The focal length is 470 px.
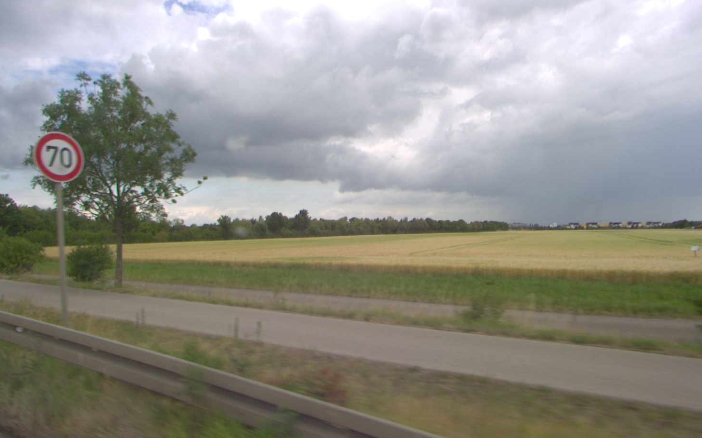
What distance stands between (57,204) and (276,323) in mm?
10504

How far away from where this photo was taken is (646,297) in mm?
14694

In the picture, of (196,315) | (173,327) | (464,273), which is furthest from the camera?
(464,273)

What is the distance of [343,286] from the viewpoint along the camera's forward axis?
18.0m

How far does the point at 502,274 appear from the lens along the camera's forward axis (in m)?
20.5

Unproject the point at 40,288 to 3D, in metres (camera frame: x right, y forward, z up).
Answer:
(-9.28, 14.01, -2.01)

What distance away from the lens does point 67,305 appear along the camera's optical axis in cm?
1073

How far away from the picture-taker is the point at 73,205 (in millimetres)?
15313

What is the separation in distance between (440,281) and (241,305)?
1016cm

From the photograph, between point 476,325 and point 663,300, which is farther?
point 663,300

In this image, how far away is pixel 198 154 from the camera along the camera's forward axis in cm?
1544

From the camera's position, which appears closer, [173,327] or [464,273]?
[173,327]

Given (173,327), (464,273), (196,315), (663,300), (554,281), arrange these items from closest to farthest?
(173,327) < (196,315) < (663,300) < (554,281) < (464,273)

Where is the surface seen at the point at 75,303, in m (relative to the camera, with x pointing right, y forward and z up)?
(-6.48, 10.99, -1.92)

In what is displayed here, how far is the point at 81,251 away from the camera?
17.4 metres

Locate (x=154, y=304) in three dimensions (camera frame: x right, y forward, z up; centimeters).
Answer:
(-461, 1098, -195)

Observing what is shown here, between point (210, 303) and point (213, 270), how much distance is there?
1631 centimetres

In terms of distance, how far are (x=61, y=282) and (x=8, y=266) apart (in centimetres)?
680

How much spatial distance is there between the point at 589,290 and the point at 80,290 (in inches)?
643

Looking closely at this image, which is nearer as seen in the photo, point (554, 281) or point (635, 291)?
point (635, 291)

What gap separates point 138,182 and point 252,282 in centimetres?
760

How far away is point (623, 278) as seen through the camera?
18.2m

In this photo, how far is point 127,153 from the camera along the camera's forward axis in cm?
1354
